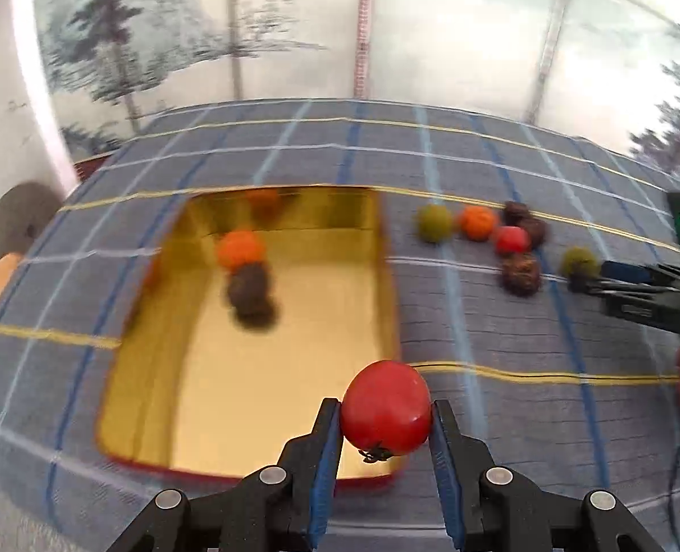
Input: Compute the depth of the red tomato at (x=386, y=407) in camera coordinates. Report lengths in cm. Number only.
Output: 9.8
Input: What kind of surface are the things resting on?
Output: They are on a table covered with a grey-blue checked cloth.
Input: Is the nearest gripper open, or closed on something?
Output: Closed on a round red object
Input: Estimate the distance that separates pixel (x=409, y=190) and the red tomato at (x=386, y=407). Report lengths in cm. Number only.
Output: 32.3
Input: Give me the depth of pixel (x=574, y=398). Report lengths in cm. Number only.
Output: 20.5
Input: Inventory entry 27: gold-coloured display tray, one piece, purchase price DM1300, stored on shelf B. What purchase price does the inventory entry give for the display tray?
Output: DM1300
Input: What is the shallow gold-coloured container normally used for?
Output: Holding or carrying small items
